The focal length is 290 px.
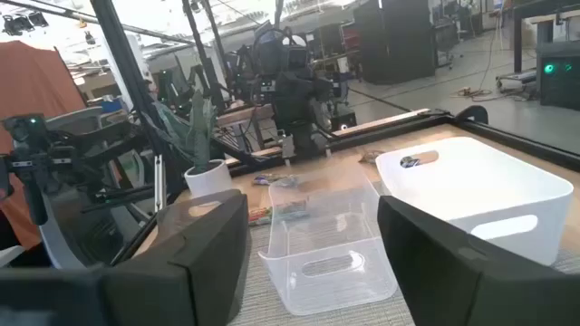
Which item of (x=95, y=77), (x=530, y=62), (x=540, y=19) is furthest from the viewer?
(x=95, y=77)

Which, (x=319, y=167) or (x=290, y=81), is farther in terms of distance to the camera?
(x=319, y=167)

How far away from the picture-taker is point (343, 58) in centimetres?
405.1

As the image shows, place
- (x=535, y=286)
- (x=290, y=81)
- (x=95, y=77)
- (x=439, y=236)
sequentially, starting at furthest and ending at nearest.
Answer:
(x=95, y=77) → (x=290, y=81) → (x=439, y=236) → (x=535, y=286)

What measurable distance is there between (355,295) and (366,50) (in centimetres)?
419.2

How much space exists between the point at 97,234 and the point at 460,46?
469.0 centimetres

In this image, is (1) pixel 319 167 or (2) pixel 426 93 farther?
(2) pixel 426 93

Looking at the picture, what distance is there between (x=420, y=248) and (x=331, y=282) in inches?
8.81

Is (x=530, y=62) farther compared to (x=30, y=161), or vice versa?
(x=530, y=62)

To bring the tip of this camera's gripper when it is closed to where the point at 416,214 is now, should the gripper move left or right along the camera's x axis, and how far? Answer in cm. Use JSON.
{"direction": "right", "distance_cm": 2.7}

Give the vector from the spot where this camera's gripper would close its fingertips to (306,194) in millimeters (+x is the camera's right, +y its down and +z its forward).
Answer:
(22, 41, 473)

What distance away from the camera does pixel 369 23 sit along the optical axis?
3.903m

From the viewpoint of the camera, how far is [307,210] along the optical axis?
1.663 ft

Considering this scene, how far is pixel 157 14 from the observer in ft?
10.333

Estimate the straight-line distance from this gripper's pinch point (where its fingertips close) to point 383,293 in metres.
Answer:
0.230

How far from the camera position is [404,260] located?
89 mm

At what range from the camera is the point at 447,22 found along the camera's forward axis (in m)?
3.952

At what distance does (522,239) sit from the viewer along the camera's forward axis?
0.266 metres

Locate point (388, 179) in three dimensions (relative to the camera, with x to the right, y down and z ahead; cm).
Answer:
(14.5, 2.3, 43.7)

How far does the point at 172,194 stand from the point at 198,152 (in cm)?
18.4

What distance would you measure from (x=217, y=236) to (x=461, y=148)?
1.458ft

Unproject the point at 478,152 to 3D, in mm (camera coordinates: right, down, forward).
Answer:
(258, -16, 403)

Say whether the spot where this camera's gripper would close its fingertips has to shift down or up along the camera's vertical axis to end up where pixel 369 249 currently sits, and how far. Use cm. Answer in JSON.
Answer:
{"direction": "down", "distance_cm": 5.9}

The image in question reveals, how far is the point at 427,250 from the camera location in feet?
0.251

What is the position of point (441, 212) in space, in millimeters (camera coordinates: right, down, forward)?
(207, 66, 402)

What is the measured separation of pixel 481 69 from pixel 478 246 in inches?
173.34

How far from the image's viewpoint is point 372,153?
68.2 centimetres
